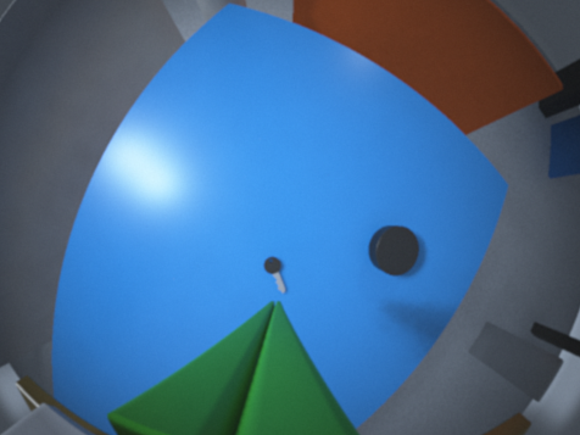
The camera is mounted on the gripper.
Now find how far the key at (274, 271) is from the cylinder at (394, 250).
Options: 0.127 metres | 0.208 metres | 0.556 metres | 0.340 metres
Answer:
0.127 metres
Check whether the cylinder at (394, 250) lies at a greater depth than pixel (44, 283).
Options: No | Yes
Answer:
No
how far is pixel (312, 132) from pixel (44, 283) in real life
Options: 0.788 metres | 0.547 metres | 0.380 metres
Answer:
0.788 metres
i need the depth for the key at (274, 271)
Options: 0.079 metres | 0.137 metres | 0.238 metres
Answer:
0.238 metres
From where the camera stands, is pixel (46, 179) or pixel (184, 313) closer?
Options: pixel (46, 179) | pixel (184, 313)
Answer:
pixel (184, 313)
Between pixel (485, 358) and pixel (312, 132), which is further from where the shot was taken?
Options: pixel (312, 132) | pixel (485, 358)
Answer:
pixel (485, 358)
